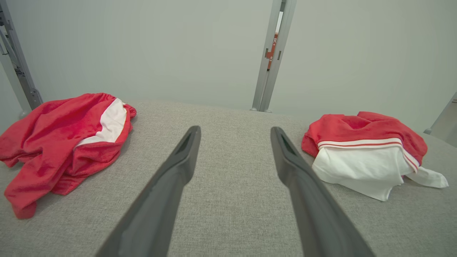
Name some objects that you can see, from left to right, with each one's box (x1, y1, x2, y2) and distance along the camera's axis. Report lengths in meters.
red and white garment: [0, 93, 136, 218]; 0.206 m
red and white garment: [302, 112, 448, 201]; 0.244 m

